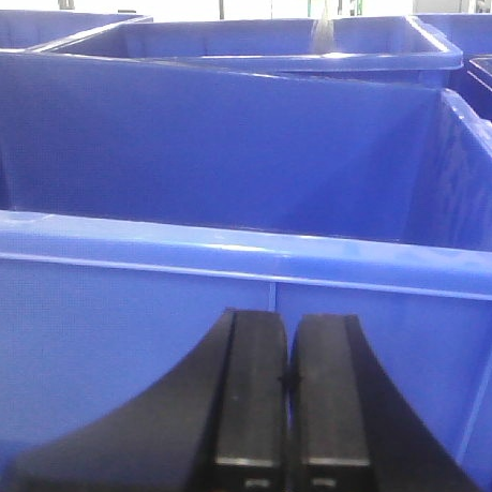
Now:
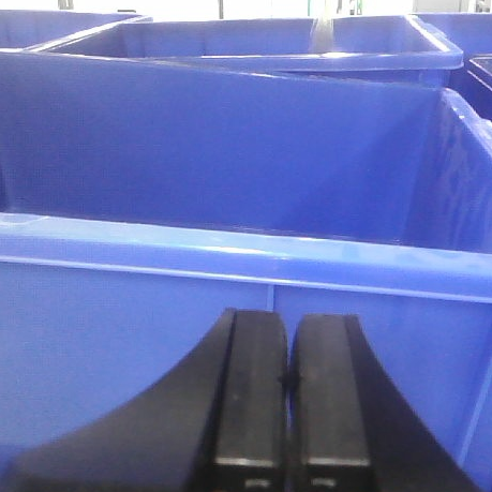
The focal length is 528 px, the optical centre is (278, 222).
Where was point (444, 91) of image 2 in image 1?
[444, 91]
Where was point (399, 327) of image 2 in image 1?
[398, 324]
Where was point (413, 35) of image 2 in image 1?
[413, 36]
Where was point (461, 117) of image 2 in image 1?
[461, 117]
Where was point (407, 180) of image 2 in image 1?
[408, 180]
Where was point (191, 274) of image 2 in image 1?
[193, 272]
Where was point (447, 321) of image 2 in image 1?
[446, 318]
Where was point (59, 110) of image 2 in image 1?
[61, 110]
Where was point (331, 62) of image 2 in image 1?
[332, 62]
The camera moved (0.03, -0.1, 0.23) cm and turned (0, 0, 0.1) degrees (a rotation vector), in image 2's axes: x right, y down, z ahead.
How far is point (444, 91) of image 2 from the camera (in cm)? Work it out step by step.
In image 1: (444, 91)
Lens distortion: small
Without the rotation = (444, 91) rotated by (0, 0, -0.1) degrees = (444, 91)
Shift in x = 444 − 444 = 0 px, too small to triangulate
Depth ≈ 51.8 cm
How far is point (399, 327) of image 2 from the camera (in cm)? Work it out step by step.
In image 1: (398, 324)
Lens distortion: small
Without the rotation = (398, 324) rotated by (0, 0, -0.1) degrees = (398, 324)
Shift in y = 324 − 327 = -3 px, too small to triangulate
Depth ≈ 23.6 cm
